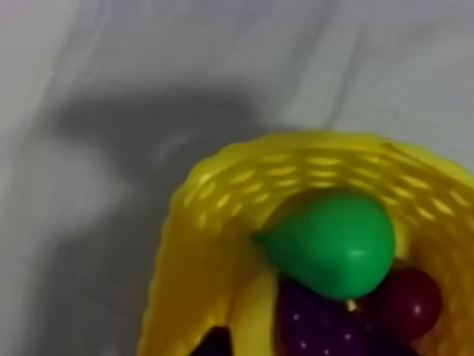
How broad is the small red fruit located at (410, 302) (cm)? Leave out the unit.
4.7
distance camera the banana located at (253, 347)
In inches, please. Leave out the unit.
11.2
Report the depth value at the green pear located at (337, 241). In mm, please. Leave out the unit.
263
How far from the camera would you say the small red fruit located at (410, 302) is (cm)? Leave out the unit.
27.3
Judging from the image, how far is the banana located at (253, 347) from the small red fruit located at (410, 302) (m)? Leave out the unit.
0.110
